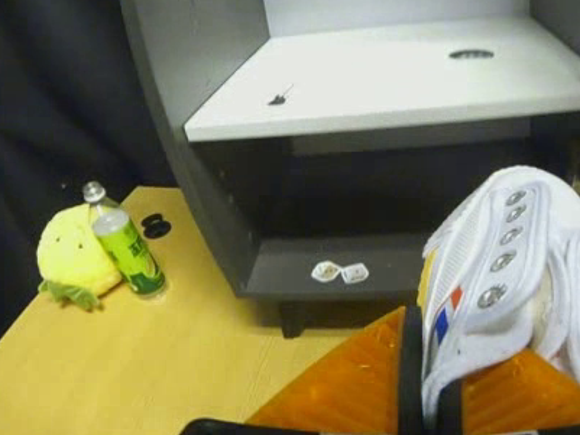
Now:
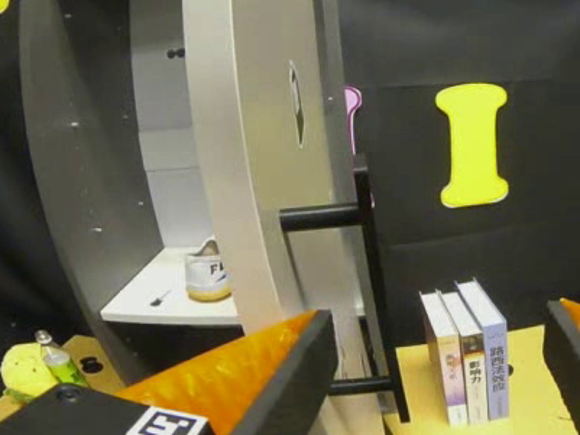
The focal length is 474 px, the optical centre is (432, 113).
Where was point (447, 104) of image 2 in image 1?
out of view
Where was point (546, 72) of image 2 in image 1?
out of view
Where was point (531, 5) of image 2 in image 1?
out of view
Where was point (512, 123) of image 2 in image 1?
out of view
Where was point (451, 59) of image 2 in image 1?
out of view
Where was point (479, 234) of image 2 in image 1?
out of view
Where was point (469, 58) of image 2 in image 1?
out of view
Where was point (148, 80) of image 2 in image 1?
out of view
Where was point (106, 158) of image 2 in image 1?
out of view
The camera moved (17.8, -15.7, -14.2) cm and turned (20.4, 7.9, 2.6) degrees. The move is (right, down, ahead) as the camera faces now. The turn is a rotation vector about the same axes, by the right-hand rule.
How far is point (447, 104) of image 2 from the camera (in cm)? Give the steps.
In image 1: out of view, so can't triangulate
Estimated depth ≈ 106.7 cm
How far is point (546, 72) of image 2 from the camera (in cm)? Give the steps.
In image 1: out of view, so can't triangulate
Estimated depth ≈ 110.4 cm
